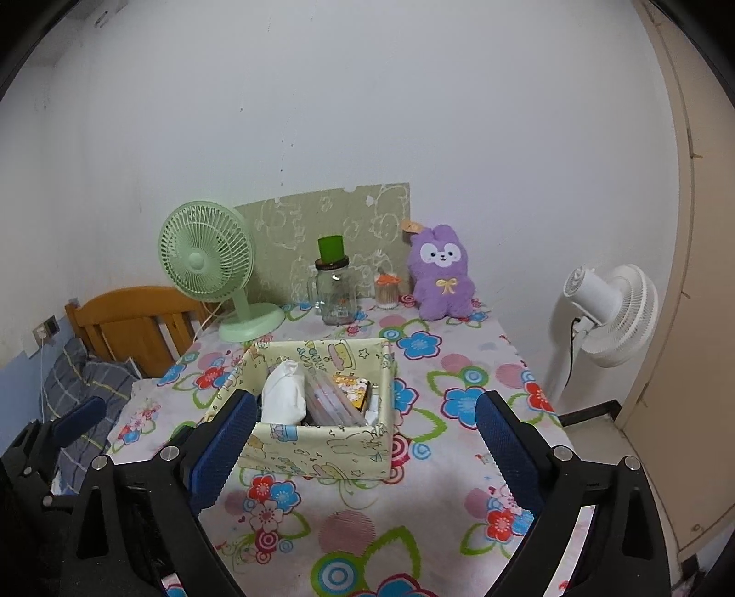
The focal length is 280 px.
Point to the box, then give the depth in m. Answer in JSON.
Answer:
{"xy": [322, 450], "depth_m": 0.252}

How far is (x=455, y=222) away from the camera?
64.3 centimetres

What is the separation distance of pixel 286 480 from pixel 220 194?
2.213 ft

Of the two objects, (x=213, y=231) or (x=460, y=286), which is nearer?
(x=213, y=231)

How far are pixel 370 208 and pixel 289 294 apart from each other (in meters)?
0.312

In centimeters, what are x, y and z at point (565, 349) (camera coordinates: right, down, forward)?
(68.8, 12.0, 79.3)

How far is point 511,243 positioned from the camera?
25.81 inches

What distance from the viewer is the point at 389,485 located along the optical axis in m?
0.272

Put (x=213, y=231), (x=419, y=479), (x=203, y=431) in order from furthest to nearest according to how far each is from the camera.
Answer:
(x=213, y=231) > (x=419, y=479) > (x=203, y=431)

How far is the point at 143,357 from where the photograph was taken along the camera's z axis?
84.1cm

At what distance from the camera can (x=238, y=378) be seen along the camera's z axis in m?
0.329

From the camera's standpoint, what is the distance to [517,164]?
1.838ft

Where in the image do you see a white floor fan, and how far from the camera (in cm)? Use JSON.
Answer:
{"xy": [607, 312], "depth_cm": 51.7}

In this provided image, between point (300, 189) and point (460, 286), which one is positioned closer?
point (460, 286)

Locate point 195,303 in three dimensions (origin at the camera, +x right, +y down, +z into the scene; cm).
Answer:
(-49.7, -3.2, 72.2)

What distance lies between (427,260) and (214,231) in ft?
1.420

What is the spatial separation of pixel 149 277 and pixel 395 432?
87.7cm

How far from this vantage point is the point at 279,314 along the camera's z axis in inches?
26.21

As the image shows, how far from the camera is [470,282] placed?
0.586 m
